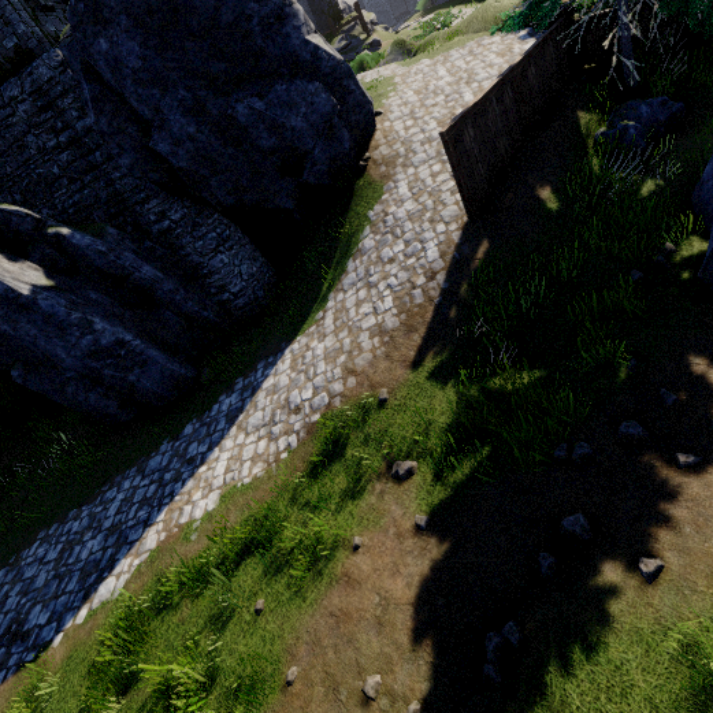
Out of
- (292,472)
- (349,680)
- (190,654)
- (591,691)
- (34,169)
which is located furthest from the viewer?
(34,169)

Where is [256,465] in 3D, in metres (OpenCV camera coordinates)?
(-1.94, 2.09, 8.56)

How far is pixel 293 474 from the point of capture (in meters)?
7.82

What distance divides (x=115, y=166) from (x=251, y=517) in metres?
9.85

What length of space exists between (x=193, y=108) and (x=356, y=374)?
23.5ft

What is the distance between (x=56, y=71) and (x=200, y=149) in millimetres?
4342

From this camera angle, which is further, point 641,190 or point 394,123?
point 394,123

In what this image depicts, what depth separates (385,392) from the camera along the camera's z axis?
799 cm

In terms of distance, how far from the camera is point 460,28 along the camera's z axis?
54.5 feet

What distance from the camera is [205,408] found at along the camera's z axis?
1087 cm

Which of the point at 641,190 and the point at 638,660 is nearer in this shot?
the point at 638,660

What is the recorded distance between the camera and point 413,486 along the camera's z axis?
6.74 meters

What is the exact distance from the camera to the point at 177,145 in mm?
10072

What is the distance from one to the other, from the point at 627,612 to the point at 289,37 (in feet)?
40.6

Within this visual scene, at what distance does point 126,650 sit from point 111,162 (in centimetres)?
1107

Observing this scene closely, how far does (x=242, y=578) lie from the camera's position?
6.91m

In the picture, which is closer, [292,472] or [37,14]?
[292,472]

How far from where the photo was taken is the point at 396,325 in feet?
29.3

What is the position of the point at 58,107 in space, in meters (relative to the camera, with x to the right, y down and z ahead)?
(-7.87, -6.57, 10.91)

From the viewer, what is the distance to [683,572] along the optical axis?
4.52 meters

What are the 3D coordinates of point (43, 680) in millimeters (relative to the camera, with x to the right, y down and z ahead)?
(-4979, 5120, 7159)

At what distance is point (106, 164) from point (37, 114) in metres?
2.14

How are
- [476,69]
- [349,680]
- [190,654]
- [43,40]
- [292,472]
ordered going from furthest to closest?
[476,69] → [43,40] → [292,472] → [190,654] → [349,680]
